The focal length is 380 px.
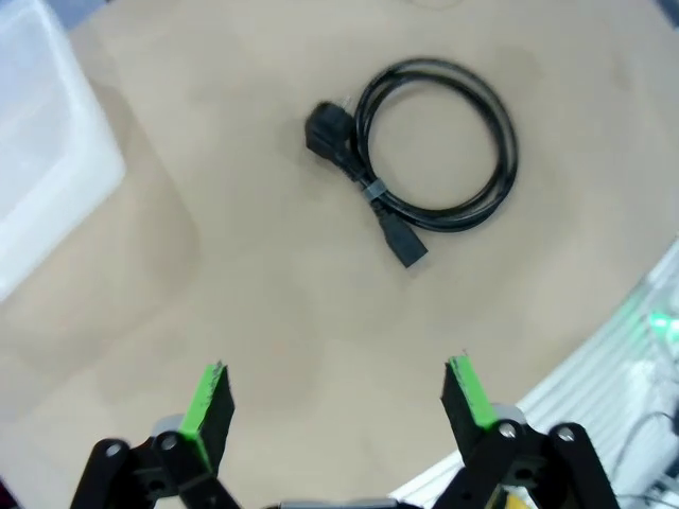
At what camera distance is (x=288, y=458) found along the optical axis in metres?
0.31

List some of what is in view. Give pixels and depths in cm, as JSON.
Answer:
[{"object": "bin", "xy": [41, 159], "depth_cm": 28.2}]

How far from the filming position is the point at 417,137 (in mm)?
326

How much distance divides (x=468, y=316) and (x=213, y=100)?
0.981 feet

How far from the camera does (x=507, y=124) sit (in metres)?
0.33

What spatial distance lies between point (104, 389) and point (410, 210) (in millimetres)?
321

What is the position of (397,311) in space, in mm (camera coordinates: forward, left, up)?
(322, -49, -43)

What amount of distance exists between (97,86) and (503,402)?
506 mm

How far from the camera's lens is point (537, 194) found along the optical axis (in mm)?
337

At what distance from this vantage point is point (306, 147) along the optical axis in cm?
31.7

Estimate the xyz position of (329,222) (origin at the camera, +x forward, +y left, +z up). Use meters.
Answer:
(0.318, 0.008, 0.032)

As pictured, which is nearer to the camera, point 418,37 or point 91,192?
point 91,192

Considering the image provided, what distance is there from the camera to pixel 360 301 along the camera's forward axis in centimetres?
31.9

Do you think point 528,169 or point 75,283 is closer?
point 75,283

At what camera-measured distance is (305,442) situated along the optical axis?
31.4cm

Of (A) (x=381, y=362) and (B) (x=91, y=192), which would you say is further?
(A) (x=381, y=362)

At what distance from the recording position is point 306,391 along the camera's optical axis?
12.36 inches

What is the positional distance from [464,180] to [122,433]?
1.301 ft
